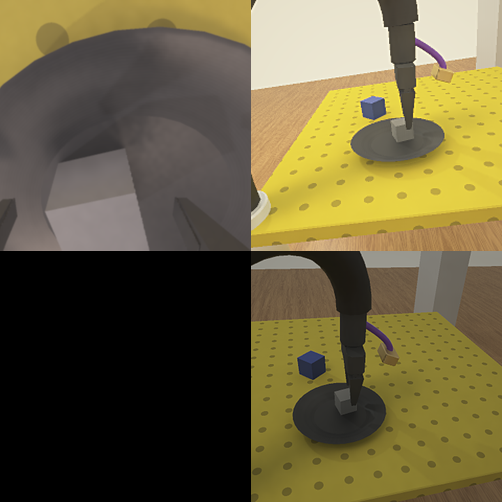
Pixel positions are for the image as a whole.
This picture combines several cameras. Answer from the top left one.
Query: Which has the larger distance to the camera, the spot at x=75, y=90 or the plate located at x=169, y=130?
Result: the plate located at x=169, y=130
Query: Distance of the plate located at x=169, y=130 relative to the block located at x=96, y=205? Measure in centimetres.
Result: approximately 6.0 centimetres
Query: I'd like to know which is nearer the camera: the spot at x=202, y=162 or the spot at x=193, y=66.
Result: the spot at x=193, y=66
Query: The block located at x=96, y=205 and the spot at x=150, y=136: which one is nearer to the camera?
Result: the block located at x=96, y=205
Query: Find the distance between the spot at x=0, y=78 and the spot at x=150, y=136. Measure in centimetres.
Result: approximately 8.9 centimetres
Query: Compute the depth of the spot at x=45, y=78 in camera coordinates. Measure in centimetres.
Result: approximately 10.7 centimetres
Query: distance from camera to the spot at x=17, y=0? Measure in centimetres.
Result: approximately 11.0 centimetres
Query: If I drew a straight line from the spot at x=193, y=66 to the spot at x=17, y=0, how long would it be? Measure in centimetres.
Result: approximately 8.8 centimetres
